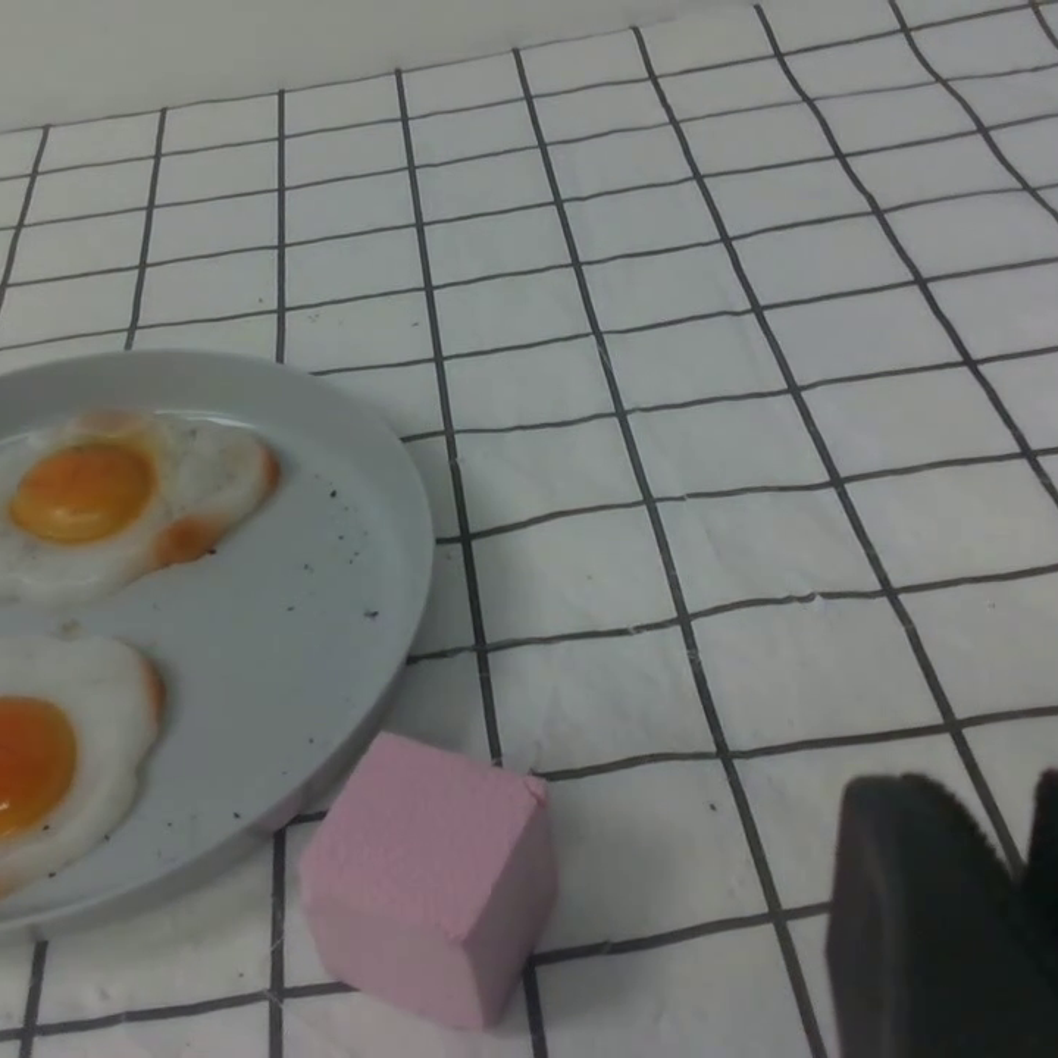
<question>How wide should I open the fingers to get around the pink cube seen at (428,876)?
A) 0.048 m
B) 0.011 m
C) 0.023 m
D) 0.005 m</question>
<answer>A)</answer>
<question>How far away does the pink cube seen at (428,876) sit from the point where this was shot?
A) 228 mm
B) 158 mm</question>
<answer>A)</answer>
